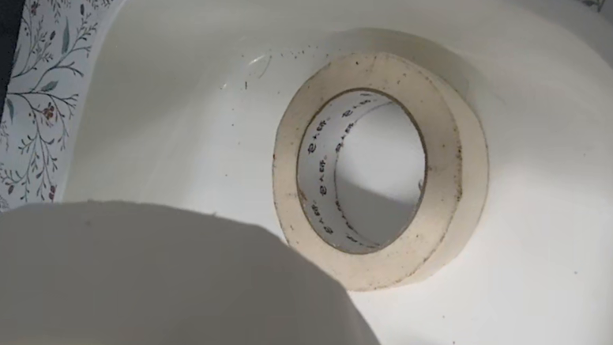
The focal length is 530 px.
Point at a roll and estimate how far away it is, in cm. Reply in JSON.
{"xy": [362, 81], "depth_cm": 28.2}
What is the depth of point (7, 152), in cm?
56.2
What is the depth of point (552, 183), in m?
0.26
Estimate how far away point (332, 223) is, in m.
0.31
